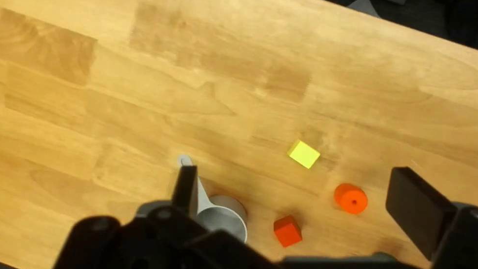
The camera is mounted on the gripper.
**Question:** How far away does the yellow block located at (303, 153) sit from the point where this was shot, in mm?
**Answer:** approx. 505 mm

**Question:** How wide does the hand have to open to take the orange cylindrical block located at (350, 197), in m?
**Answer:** approx. 0.048 m

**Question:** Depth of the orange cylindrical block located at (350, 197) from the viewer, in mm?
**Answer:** approx. 498 mm

